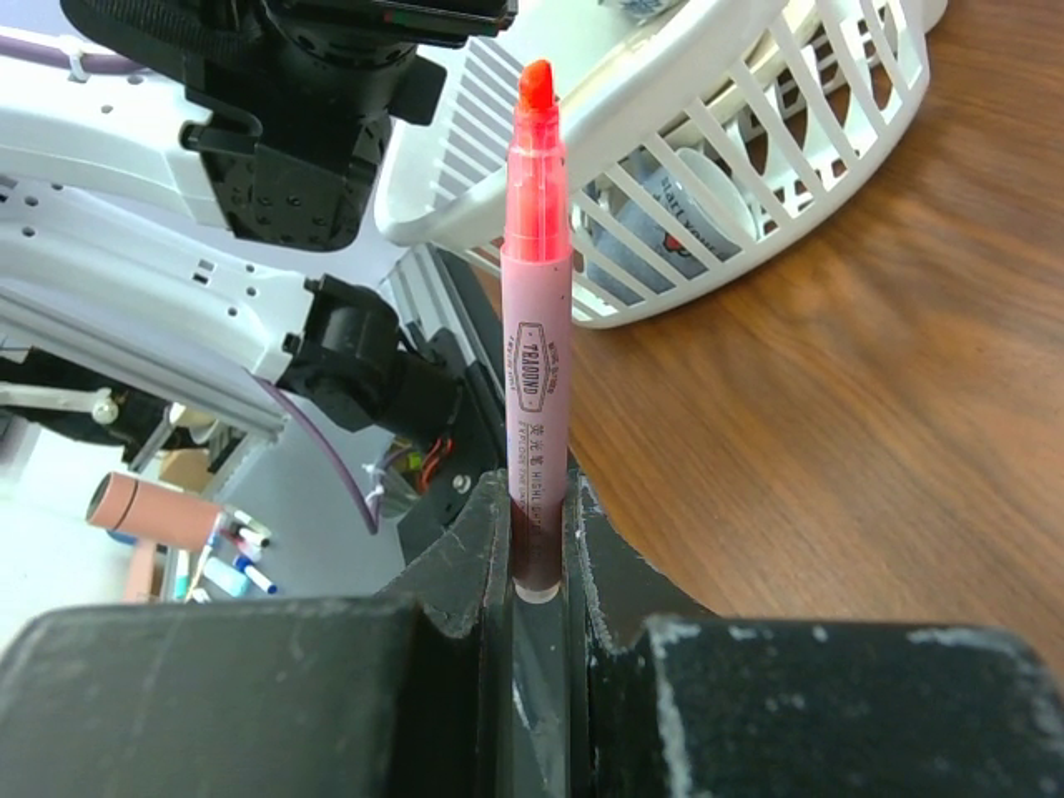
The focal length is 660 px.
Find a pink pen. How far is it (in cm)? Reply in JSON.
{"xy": [537, 265], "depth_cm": 9.6}
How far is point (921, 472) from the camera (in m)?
0.27
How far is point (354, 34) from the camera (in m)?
0.18
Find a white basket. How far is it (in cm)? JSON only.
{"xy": [788, 157], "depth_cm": 30.6}
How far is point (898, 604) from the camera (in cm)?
26.0
